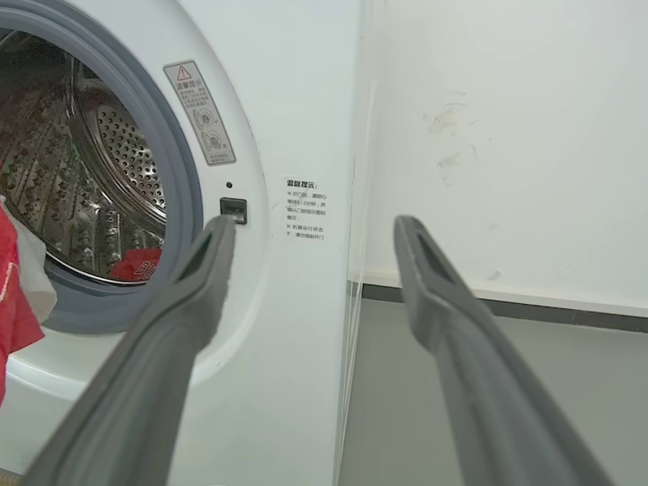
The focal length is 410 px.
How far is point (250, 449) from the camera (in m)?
0.427
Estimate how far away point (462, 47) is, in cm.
78.1
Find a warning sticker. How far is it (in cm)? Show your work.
Pixel: (199, 115)
Edges: (178, 63), (224, 163)
Size in pixels = √((224 − 178)² + (163 − 63)²) = 110 px
Real size ≈ 8.2 cm
Depth = focal length × real size / size in pixels = 410 × 8.2 / 110 = 30.6 cm
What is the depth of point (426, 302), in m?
0.085
